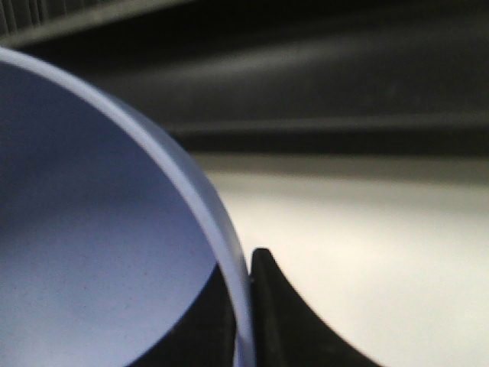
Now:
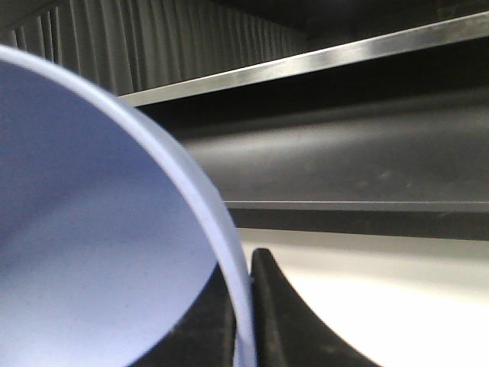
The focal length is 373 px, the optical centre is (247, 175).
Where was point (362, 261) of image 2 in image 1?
[361, 184]
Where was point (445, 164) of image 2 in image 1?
[457, 76]
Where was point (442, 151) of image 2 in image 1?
[456, 61]
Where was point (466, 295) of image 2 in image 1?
[466, 215]
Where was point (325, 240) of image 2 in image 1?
[323, 164]
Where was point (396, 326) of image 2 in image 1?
[392, 247]
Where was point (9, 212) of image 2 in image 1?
out of view
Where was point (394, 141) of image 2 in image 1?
[403, 52]
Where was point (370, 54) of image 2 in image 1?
out of view
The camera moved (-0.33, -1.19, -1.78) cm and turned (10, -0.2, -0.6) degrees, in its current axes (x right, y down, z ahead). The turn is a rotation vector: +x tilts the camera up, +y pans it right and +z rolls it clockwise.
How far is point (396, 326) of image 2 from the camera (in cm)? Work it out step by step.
Match in image 1: (392, 247)
Lens distortion: small
Without the rotation = (392, 247) rotated by (-10, 0.2, 0.6) degrees = (400, 319)
Shift in y = 319 − 326 = -7 px, too small to triangulate
Depth ≈ 33.4 cm
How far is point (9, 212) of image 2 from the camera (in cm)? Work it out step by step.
Match in image 1: out of view, so can't triangulate
Depth ≈ 14.4 cm
